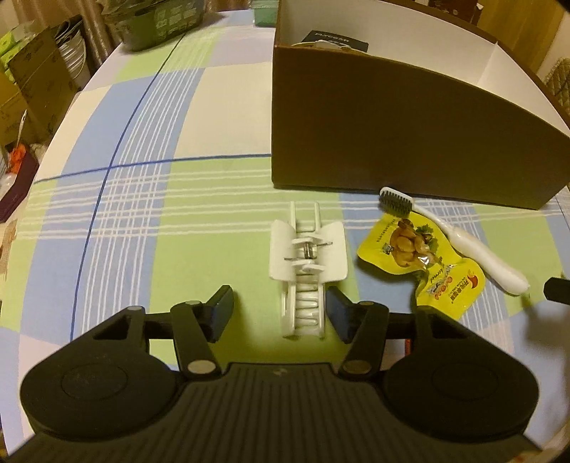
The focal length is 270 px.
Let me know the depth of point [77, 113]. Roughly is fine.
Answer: 27 centimetres
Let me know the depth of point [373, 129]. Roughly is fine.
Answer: 15 centimetres
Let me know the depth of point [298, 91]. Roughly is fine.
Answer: 13 centimetres
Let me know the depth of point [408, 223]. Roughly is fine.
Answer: 20 centimetres
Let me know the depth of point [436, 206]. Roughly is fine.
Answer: 22 centimetres
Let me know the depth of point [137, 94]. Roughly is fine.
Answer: 28 centimetres
